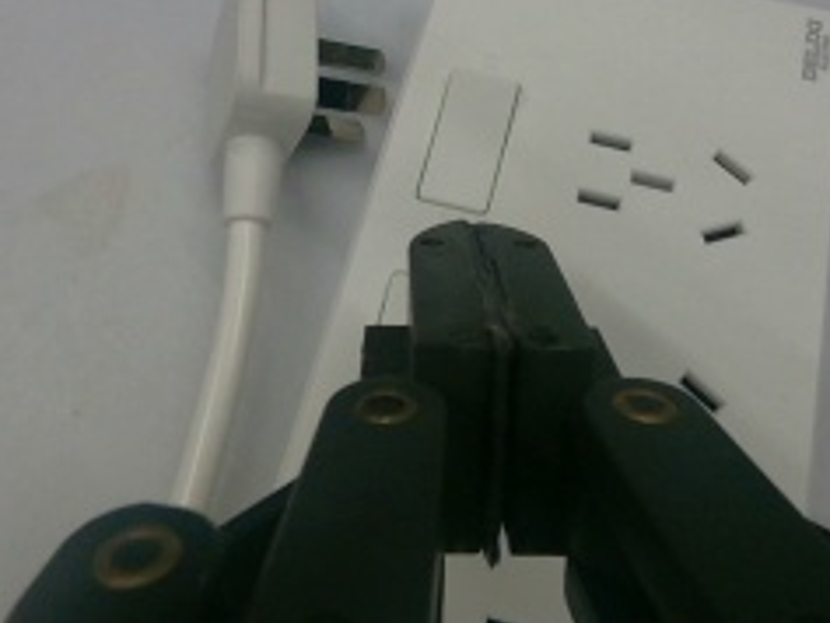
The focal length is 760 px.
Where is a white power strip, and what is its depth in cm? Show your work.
Location: (614, 124)
Opposite edges: (370, 207), (827, 245)
Apparent size = sqrt((827 - 370)^2 + (245 - 207)^2) = 459 px
Real size ≈ 8.4 cm
Depth = focal length * real size / apparent size = 760 * 8.4 / 459 = 13.9 cm
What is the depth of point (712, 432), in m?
0.07
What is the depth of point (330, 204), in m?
0.17
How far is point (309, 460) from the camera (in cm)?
6.5
